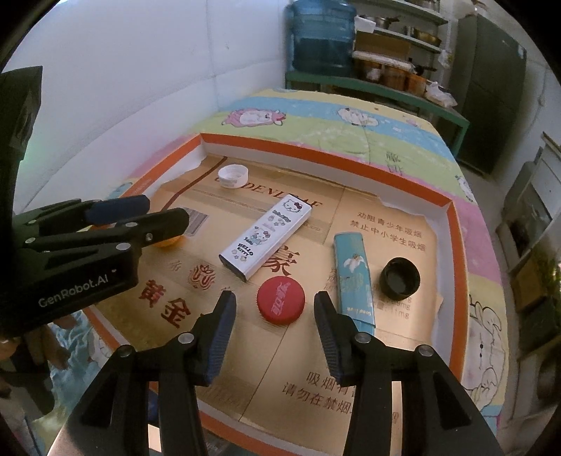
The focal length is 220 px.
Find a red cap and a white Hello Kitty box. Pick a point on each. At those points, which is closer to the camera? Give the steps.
Red cap: pixel (281, 303), depth ≈ 12.4 cm
White Hello Kitty box: pixel (267, 236), depth ≈ 15.3 cm
Compare the depths: 12.4 < 15.3
Closer to the camera: red cap
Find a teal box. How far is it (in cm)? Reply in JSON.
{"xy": [353, 277], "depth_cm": 13.3}
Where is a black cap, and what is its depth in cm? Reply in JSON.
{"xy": [400, 279], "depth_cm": 13.6}
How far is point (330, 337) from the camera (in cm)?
8.4
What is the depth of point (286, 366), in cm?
11.3
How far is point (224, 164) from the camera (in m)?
0.243
